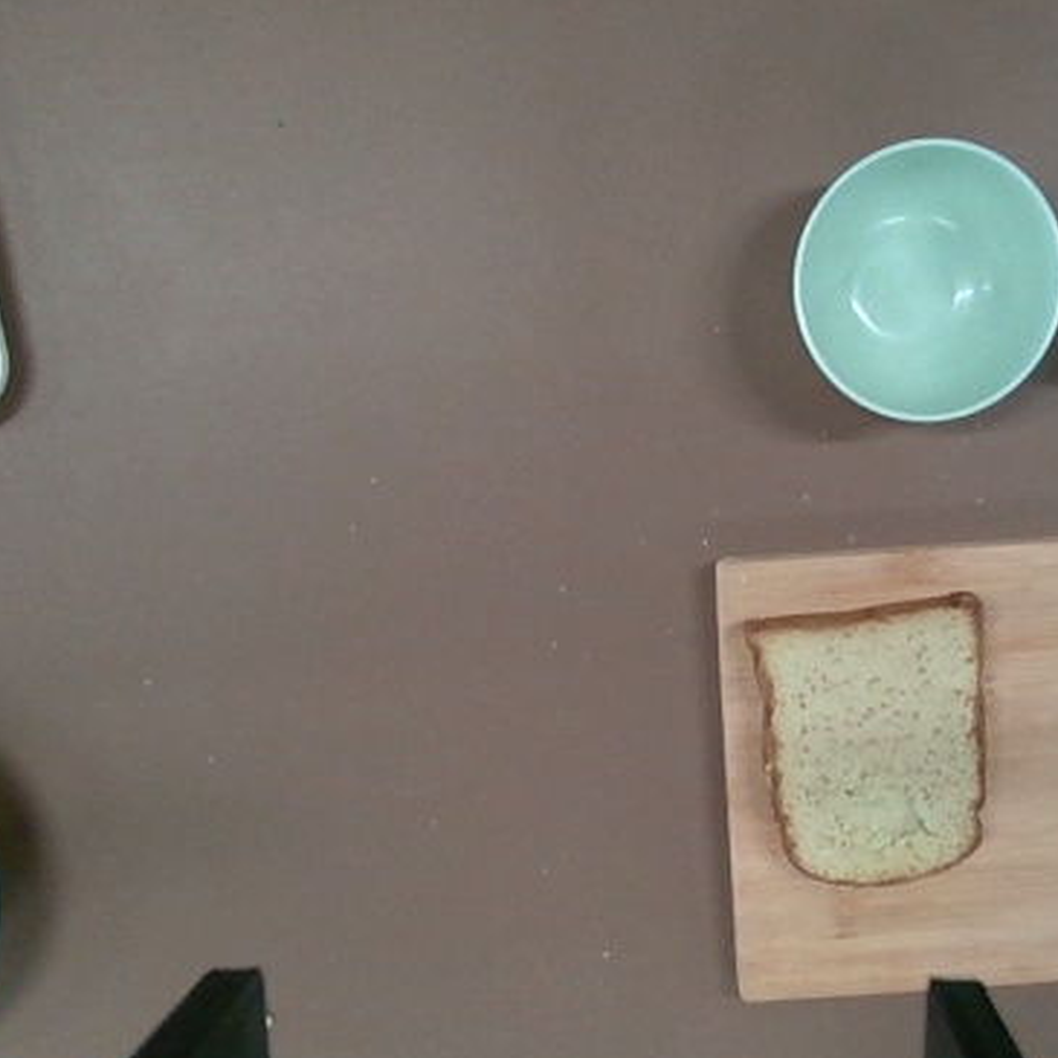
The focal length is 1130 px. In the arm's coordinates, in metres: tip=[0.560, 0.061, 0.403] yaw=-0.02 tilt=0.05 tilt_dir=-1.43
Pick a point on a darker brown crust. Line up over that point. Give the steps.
Darker brown crust: pixel (952, 598)
Going straight down, the gripper lands at: (643, 578)
Offset right in the image ≈ 0.153 m
Offset up in the image ≈ -0.010 m
Image right, in the arm's axes = (cos(yaw), sin(yaw)) = (cos(-0.02), sin(-0.02)) = (1.000, -0.020)
Image up, in the arm's axes = (-sin(yaw), cos(yaw)) = (0.020, 1.000)
Move = offset right × image right + offset up × image up = 0.153 × (1.000, -0.020) + (-0.010) × (0.020, 1.000) = (0.153, -0.013) m
Target = tip + move = (0.560, 0.061) + (0.153, -0.013) = (0.713, 0.048) m
Length of the move = √(0.153² + (-0.013)²) = 0.154 m
Already lined up (within 0.02 m)? 0.154 ≥ 0.02, so no
